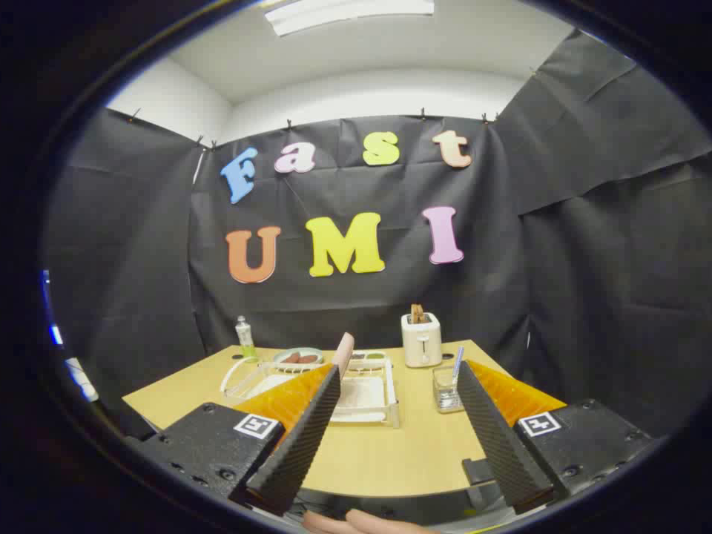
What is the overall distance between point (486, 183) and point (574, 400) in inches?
50.86

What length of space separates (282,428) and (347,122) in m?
1.484

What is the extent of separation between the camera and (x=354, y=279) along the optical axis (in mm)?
1081

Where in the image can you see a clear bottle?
(245, 338)

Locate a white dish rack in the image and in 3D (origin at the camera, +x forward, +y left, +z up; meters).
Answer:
(363, 397), at (0.524, -0.004, -0.377)

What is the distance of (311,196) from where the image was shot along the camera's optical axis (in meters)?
1.121

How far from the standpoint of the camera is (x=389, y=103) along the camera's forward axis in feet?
3.888

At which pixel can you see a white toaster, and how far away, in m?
[420, 340], 0.681 m

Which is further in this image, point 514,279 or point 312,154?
point 312,154

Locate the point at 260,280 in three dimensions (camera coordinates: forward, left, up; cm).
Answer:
(110.6, 47.1, -7.2)

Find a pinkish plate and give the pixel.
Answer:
(344, 350)

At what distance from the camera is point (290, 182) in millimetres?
1133

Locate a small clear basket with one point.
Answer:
(445,391)

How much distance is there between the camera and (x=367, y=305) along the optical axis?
1.065 m

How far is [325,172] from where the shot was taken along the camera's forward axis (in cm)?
112.5

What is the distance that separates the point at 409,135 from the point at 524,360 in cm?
156.0

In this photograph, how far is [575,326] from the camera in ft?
1.947

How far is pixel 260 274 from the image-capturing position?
3.633 ft

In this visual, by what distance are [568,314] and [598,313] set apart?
17.6cm

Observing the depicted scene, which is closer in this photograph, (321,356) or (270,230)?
(321,356)

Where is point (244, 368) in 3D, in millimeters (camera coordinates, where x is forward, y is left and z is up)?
(737, 433, -413)

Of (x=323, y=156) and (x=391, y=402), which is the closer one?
(x=391, y=402)

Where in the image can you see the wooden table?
(393, 452)
